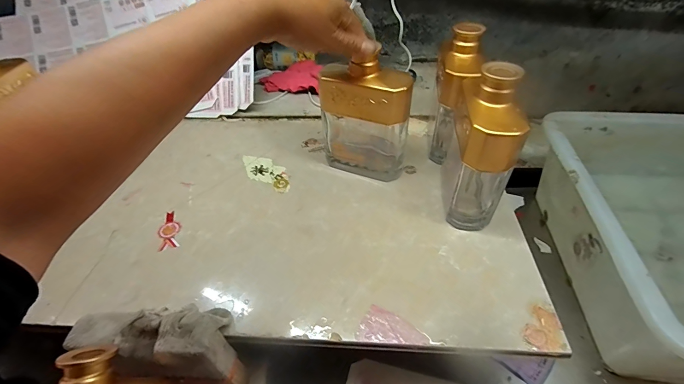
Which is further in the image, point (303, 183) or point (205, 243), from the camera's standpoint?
point (303, 183)

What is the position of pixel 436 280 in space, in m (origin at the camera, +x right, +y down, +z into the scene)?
(0.099, 0.093, 0.337)

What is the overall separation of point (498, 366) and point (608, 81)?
661 millimetres

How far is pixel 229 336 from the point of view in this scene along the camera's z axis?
0.31 meters

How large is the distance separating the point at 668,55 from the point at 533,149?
314mm

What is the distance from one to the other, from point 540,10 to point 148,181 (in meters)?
0.76

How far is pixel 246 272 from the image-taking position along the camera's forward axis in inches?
13.91

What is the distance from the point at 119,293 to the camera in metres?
0.34

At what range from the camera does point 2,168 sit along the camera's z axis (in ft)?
0.51

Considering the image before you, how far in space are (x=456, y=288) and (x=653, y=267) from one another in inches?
12.06

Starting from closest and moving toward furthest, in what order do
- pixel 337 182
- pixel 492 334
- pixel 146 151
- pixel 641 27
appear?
pixel 146 151 → pixel 492 334 → pixel 337 182 → pixel 641 27

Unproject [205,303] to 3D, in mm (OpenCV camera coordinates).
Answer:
(-136, 111, 322)

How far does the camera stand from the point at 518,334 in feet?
0.96

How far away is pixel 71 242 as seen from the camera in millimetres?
397

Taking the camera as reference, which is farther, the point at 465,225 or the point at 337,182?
the point at 337,182

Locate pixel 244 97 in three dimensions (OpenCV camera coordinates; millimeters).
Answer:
(-171, -166, 565)

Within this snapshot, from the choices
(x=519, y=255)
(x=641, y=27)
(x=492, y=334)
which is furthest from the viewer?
(x=641, y=27)

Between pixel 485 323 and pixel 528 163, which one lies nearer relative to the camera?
pixel 485 323

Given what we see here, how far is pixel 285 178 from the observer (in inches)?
18.23

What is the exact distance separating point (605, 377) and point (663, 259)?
184 millimetres

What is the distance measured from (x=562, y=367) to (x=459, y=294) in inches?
7.27

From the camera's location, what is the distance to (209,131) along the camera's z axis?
0.56m

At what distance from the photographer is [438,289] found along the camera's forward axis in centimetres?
33.0
